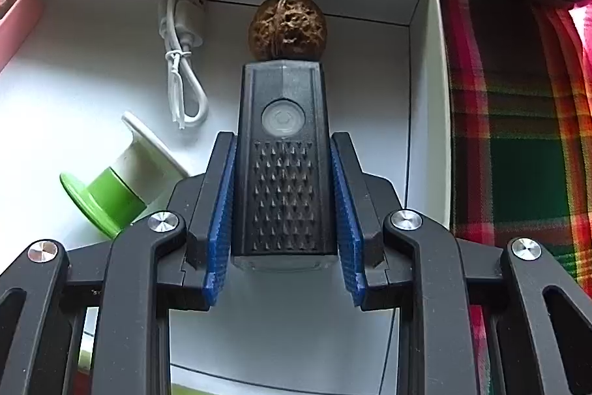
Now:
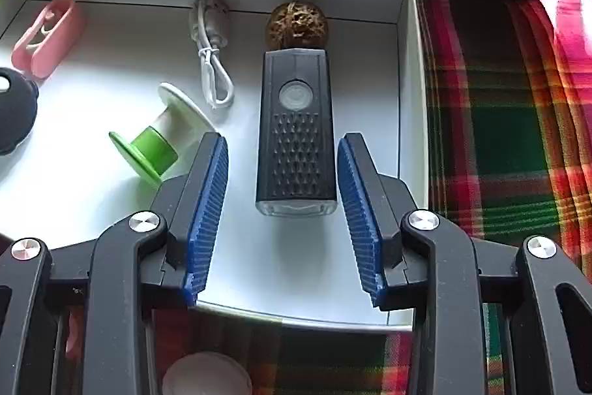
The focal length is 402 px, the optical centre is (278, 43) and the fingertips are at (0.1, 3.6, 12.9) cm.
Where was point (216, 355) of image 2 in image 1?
out of view
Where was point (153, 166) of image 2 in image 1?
[112, 221]
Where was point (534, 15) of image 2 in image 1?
[562, 27]
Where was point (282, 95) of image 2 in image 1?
[266, 118]
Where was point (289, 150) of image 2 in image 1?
[275, 190]
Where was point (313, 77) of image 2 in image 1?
[305, 96]
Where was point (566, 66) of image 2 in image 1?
out of view
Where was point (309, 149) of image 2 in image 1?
[300, 188]
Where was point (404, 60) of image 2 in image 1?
[419, 75]
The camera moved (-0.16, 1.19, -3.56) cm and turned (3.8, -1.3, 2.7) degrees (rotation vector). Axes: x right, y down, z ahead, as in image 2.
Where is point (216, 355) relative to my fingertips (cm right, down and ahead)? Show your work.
In image 1: out of view, so can't triangulate
Depth by eye ≈ 9.7 cm
Right of the camera ≈ -2.0 cm
Down from the camera ≈ 9.8 cm
Offset = (right, down, depth) − fingertips = (-2.0, 9.8, 9.7) − (0.1, 3.6, 12.9) = (-2.1, 6.2, -3.2) cm
Between the fingers? no
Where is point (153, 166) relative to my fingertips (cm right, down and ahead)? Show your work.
In image 1: (112, 221)
Lens distortion: too large to triangulate
Depth by eye ≈ 12.8 cm
Right of the camera ≈ -4.3 cm
Down from the camera ≈ 4.2 cm
Offset = (right, down, depth) − fingertips = (-4.3, 4.2, 12.8) − (0.1, 3.6, 12.9) = (-4.4, 0.6, -0.1) cm
Between the fingers? maybe
